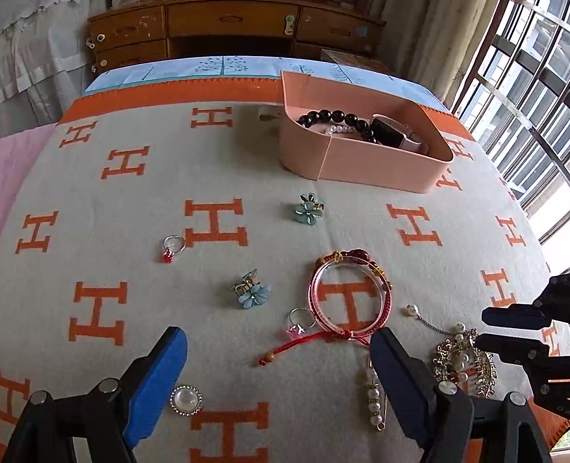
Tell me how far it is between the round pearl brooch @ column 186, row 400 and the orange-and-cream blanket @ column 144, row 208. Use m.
0.147 metres

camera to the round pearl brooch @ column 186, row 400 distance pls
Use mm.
125 millimetres

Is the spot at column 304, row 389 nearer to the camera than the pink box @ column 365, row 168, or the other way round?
the spot at column 304, row 389

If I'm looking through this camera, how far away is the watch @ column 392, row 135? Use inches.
10.3 inches

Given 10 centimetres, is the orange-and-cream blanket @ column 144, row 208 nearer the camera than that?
no

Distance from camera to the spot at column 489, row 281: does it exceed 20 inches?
no

